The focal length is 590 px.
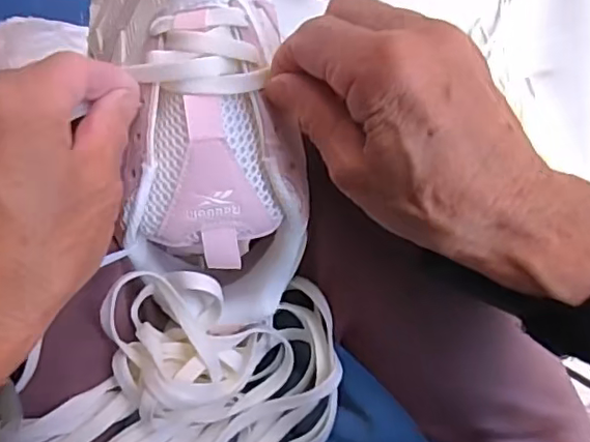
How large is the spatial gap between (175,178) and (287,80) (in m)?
0.064

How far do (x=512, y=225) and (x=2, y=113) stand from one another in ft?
0.564

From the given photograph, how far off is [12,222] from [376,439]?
0.216m

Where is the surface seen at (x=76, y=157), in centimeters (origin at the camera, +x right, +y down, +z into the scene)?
(-7.8, -2.3, 20.1)

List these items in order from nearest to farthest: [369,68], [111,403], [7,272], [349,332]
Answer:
1. [7,272]
2. [369,68]
3. [111,403]
4. [349,332]

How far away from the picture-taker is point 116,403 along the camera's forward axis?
27.7 cm

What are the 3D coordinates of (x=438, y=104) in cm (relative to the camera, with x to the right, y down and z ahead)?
(4.6, -3.9, 20.2)

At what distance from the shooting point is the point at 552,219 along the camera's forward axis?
0.208 metres

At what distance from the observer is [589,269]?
0.204 m

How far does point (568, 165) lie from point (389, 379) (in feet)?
1.816

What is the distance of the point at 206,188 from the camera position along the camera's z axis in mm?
252

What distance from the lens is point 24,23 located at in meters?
0.533

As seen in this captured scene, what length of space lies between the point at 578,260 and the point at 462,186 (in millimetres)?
42

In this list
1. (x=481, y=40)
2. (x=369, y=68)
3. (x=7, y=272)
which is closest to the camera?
(x=7, y=272)

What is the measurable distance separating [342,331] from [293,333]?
27mm

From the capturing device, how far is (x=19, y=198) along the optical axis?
0.180m

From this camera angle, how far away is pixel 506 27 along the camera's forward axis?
0.757 meters

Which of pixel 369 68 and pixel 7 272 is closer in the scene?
pixel 7 272

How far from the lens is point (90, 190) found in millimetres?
200

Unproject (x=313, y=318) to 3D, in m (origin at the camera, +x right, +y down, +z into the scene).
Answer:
(0.008, 0.050, 0.316)

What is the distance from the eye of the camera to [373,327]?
0.312 metres

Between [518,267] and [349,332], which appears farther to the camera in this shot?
[349,332]

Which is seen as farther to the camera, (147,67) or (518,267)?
(147,67)
